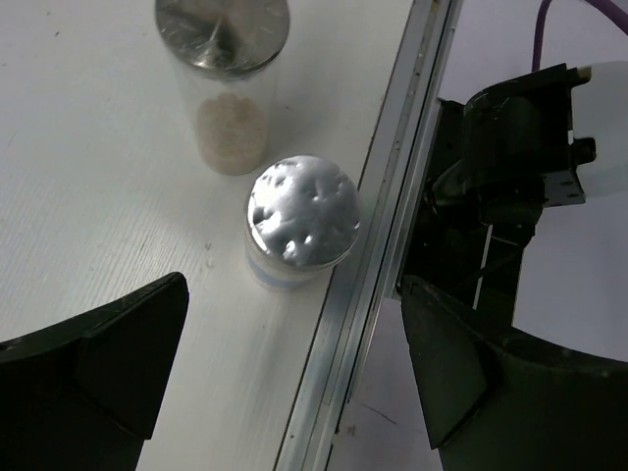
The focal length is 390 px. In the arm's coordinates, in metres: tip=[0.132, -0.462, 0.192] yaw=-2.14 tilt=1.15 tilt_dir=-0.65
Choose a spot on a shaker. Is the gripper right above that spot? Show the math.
Shaker: pixel (301, 211)
Going straight down, the gripper lands at: (262, 313)
Gap right in the image ~ 0.008 m
Gap up in the image ~ 0.038 m
Image right, in the arm's axes = (cos(yaw), sin(yaw)) = (cos(-2.14), sin(-2.14)) = (-0.539, -0.842)
Image up, in the arm's axes = (-sin(yaw), cos(yaw)) = (0.842, -0.539)
Move = gap right * image right + gap up * image up = 0.008 * (-0.539, -0.842) + 0.038 * (0.842, -0.539) = (0.028, -0.027) m
Target = tip + move = (0.132, -0.462) + (0.028, -0.027) = (0.160, -0.489) m
Length of the move = sqrt(0.028**2 + (-0.027)**2) = 0.039 m
Lined up (within 0.02 m)? 0.039 >= 0.02, so no
